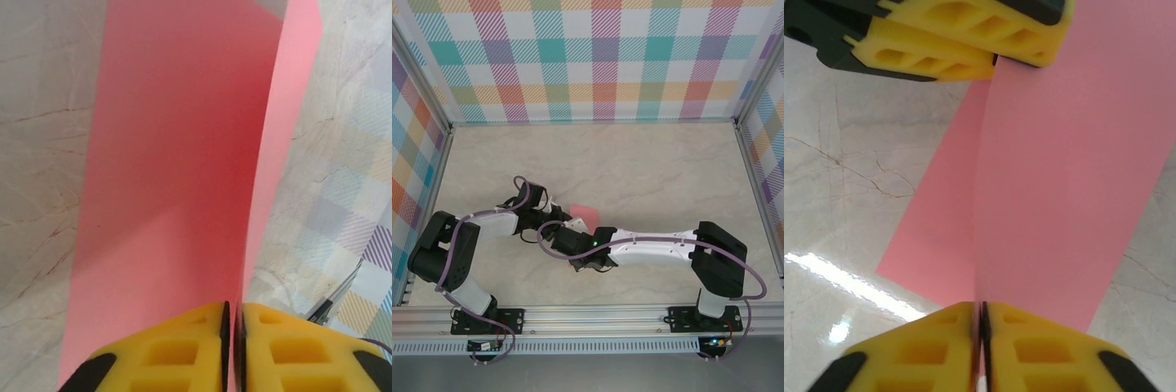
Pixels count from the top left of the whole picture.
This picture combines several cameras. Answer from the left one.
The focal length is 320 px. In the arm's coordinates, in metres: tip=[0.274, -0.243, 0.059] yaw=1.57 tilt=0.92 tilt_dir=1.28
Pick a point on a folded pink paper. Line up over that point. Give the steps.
Folded pink paper: pixel (170, 163)
Spot straight below the gripper: (140, 251)
Error right in the picture ≈ 0.018 m
Error up in the picture ≈ 0.028 m
Picture right, in the arm's axes = (cos(yaw), sin(yaw)) = (cos(1.57), sin(1.57)) = (0.001, 1.000)
Picture up, in the arm's axes = (-sin(yaw), cos(yaw)) = (-1.000, 0.001)
Move = error right × picture right + error up × picture up = 0.018 × (0.001, 1.000) + 0.028 × (-1.000, 0.001) = (-0.028, 0.018) m
Target = tip + move = (0.274, -0.243) + (-0.028, 0.018) = (0.246, -0.225) m
Distance to move = √((-0.028)² + 0.018²) = 0.033 m
Lined up already (within 0.02 m)? 0.033 ≥ 0.02, so no
